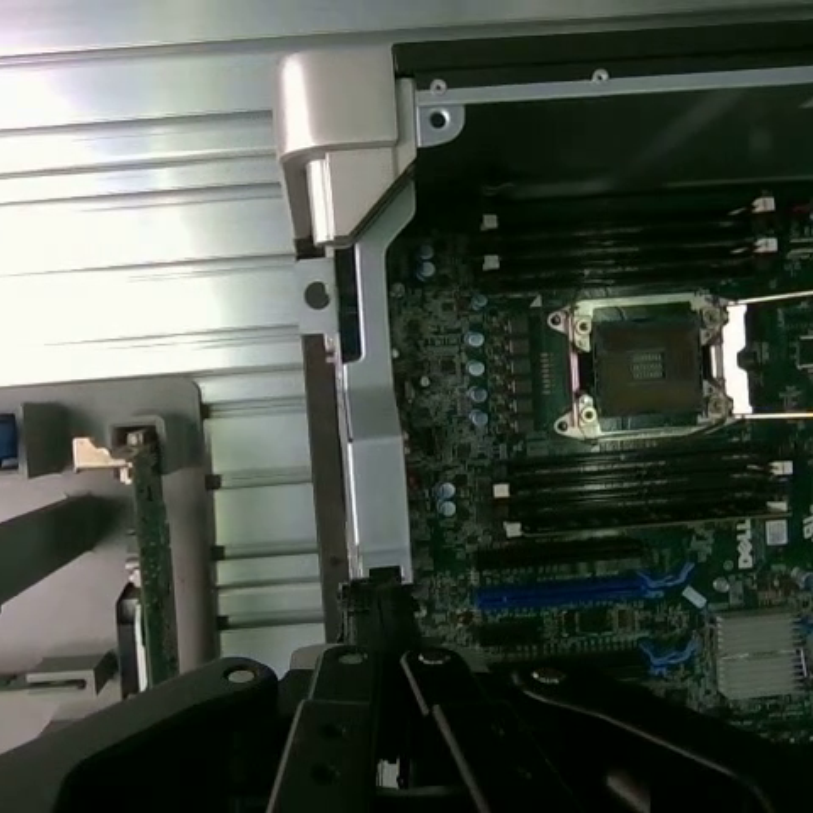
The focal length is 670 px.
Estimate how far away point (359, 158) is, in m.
0.20
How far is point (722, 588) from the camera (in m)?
0.36
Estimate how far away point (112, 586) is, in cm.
36.7
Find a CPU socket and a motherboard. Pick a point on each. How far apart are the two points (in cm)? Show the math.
CPU socket: pixel (641, 359), depth ≈ 35.1 cm
Motherboard: pixel (641, 410), depth ≈ 35.2 cm
Offset in the image plane ≈ 2.7 cm
Depth offset = 35.2 - 35.1 = 0.1 cm
Total distance = sqrt(offset in the image plane^2 + depth offset^2) = sqrt(2.7^2 + 0.1^2) = 2.7 cm
